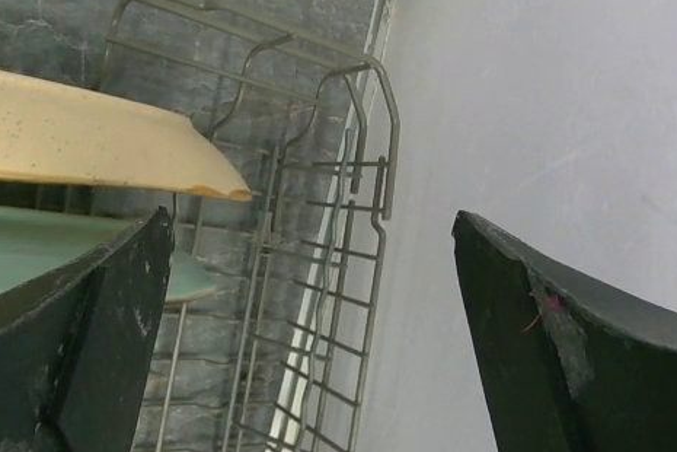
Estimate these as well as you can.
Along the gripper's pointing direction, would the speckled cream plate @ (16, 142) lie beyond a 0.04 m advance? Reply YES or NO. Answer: NO
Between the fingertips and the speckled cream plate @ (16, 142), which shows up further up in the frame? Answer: the speckled cream plate @ (16, 142)
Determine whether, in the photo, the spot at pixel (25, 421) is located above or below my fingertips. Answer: below
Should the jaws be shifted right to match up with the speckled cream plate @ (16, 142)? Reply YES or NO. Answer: NO
